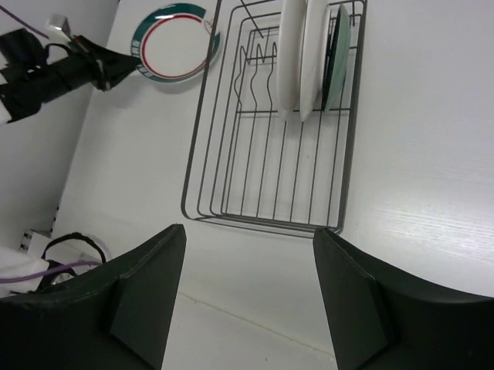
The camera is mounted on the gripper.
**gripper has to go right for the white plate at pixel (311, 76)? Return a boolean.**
true

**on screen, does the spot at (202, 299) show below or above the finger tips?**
In the picture, the spot at (202, 299) is below the finger tips.

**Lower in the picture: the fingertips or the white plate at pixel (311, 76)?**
In the picture, the fingertips appear lower than the white plate at pixel (311, 76).

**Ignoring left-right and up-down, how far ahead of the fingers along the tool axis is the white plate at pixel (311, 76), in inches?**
Around 11.0 inches forward.

